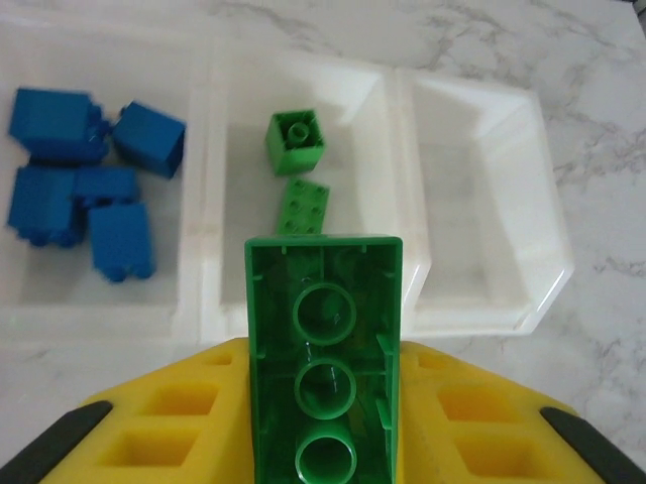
[INFO] shallower of the point at column 534, row 333 and the point at column 300, row 148: point at column 300, row 148
[INFO] the point at column 265, row 313 distance from lens (cm): 9
[INFO] lens-to-point at column 58, row 220 distance (cm): 23
